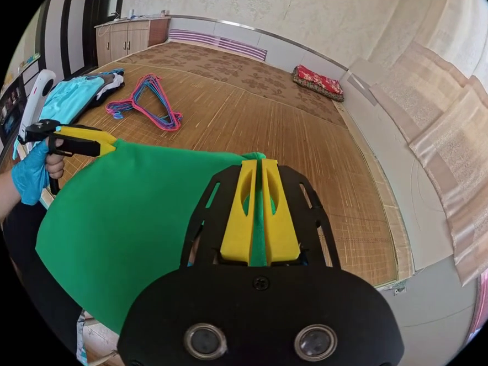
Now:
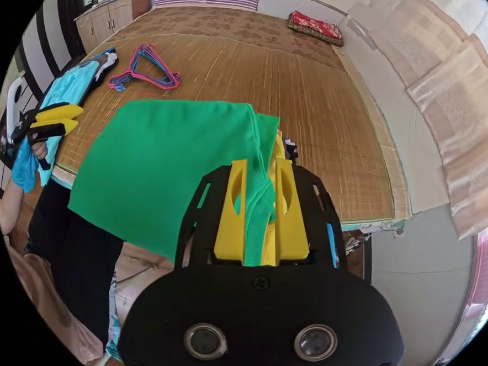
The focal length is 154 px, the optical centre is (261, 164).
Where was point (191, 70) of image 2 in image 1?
[195, 114]
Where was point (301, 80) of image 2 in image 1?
[306, 137]
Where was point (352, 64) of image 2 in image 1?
[352, 120]
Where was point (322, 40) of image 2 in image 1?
[324, 95]
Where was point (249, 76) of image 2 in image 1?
[254, 129]
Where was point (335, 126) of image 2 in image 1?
[340, 188]
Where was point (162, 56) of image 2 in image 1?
[167, 92]
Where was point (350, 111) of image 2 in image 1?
[353, 170]
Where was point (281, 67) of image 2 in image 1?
[286, 122]
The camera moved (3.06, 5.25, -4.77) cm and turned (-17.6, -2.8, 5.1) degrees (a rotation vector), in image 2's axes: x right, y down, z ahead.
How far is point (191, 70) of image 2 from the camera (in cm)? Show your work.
In image 1: (195, 114)
Lens distortion: too large to triangulate
Estimated depth: about 55.8 cm
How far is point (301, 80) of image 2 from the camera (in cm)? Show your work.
In image 1: (306, 137)
Lens distortion: too large to triangulate
Estimated depth: about 69.1 cm
